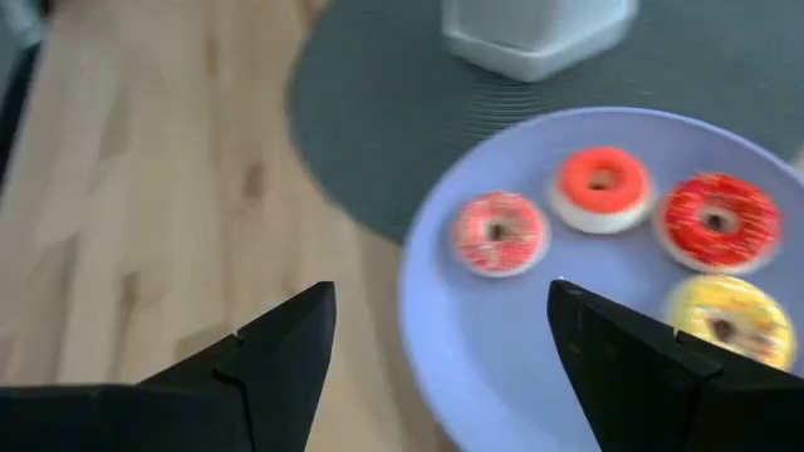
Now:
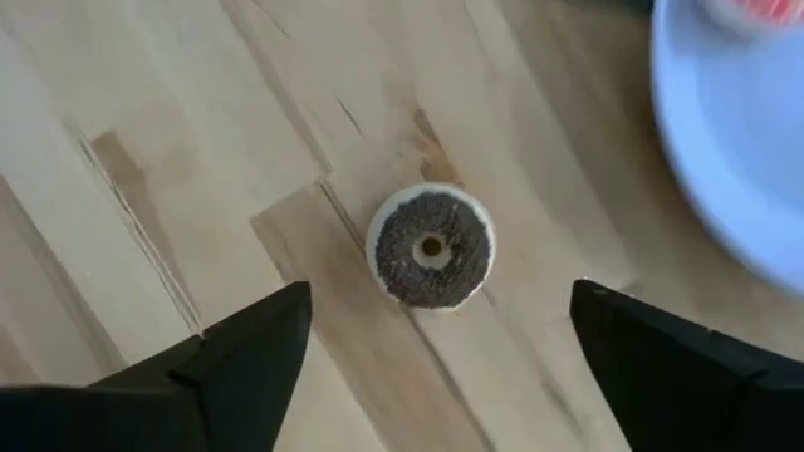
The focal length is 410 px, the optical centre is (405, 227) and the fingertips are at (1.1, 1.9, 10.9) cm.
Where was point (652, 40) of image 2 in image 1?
[405, 266]
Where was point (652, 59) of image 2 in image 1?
[400, 278]
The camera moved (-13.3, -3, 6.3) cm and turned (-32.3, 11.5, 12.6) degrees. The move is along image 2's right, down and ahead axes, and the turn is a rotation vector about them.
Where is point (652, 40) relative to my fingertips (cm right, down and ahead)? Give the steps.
In image 1: (405, 266)
Lens distortion: small
Without the rotation = (405, 266) rotated by (32.3, -11.5, -12.6) degrees = (296, 28)
Parallax in x = 296 - 652 = -356 px
Pixels from centre = 296 - 405 = -109 px
Depth = (focal length * move right - pixels from centre * move ahead) / parallax = (410 * (-13.3) - (-109) * 6.3) / (-356) = (-5453 - (-686.7)) / (-356) = -4766.3 / (-356) = 13.4 cm
Right of the camera: about 8.2 cm
Down from the camera: about -6.2 cm
Offset = (right, down, depth) - fingertips = (8.2, -6.2, 13.4) - (1.1, 1.9, 10.9) = (7.1, -8.1, 2.5) cm
Between the fingers? no
